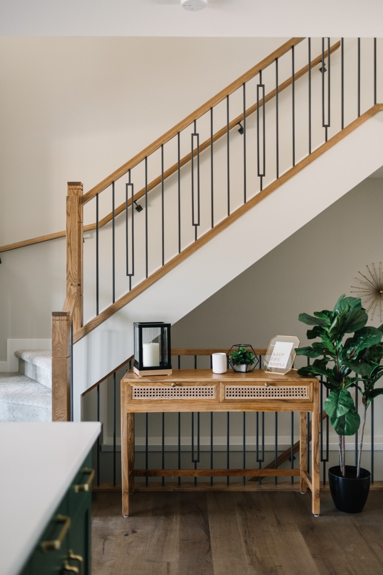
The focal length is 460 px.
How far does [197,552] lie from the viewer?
8.15 feet

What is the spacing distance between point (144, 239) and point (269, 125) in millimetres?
1561

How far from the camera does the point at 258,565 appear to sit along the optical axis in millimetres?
2369

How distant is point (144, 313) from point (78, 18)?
1.77 metres

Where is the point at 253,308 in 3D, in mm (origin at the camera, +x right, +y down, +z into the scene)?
(605, 202, 4547)

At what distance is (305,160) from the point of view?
124 inches

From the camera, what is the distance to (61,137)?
420 cm

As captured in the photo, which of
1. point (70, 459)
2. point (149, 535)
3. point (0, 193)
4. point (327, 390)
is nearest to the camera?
point (70, 459)

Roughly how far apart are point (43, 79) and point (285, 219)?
2.64 metres

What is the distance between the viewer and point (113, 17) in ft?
6.81

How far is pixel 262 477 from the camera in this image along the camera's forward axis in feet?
13.5

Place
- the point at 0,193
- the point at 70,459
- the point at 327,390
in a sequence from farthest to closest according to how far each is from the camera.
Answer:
the point at 0,193, the point at 327,390, the point at 70,459

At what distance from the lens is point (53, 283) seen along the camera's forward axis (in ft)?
13.7

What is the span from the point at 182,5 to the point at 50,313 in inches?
115

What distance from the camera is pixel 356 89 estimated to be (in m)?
4.23

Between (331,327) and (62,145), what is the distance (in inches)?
113

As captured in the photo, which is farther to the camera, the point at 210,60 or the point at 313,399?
the point at 210,60

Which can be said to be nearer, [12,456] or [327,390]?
[12,456]

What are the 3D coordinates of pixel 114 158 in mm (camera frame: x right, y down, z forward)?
(-700, -1173, 4230)

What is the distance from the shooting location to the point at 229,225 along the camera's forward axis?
315 centimetres

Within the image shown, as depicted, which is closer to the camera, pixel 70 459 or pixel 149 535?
pixel 70 459

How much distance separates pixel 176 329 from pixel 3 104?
2.59 metres

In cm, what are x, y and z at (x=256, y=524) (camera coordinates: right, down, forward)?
(39, 142, 279)
